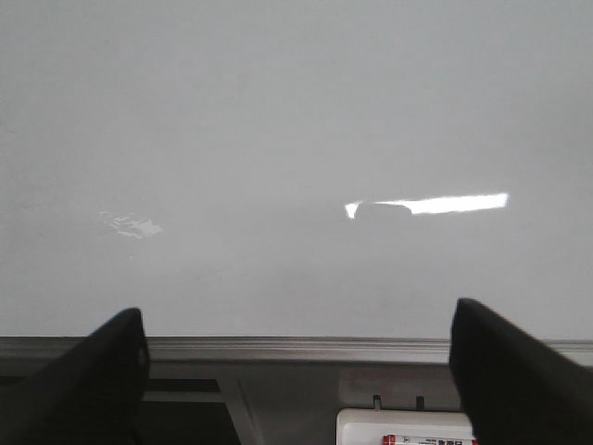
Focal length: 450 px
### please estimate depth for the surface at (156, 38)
36.3 cm

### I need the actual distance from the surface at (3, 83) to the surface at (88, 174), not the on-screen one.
11.3 cm

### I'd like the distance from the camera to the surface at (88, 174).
37.9 cm

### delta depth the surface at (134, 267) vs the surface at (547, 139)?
6.2 cm

